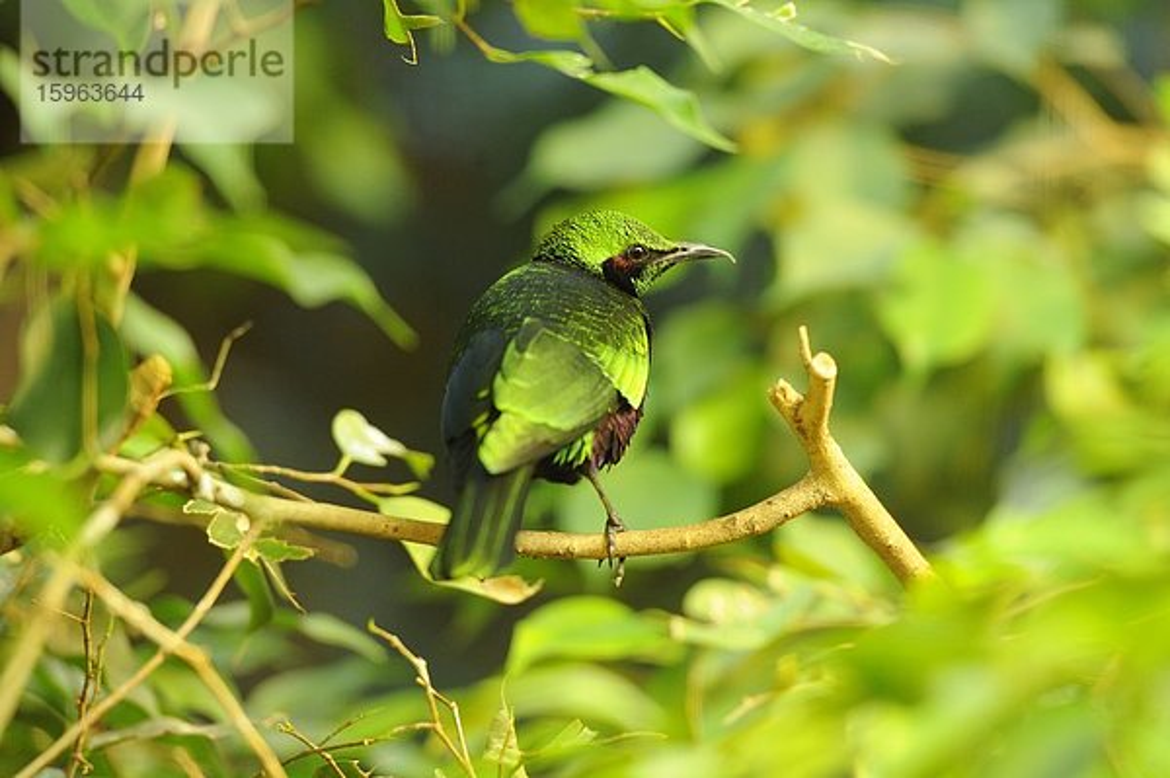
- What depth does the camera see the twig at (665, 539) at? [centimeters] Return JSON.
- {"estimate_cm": 101.0}
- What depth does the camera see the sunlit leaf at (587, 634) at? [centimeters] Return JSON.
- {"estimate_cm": 131.6}
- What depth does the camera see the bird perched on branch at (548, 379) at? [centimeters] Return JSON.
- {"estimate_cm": 102.5}
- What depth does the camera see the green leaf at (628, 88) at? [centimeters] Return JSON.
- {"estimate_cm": 106.0}
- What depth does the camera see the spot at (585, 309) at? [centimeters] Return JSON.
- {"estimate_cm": 108.1}
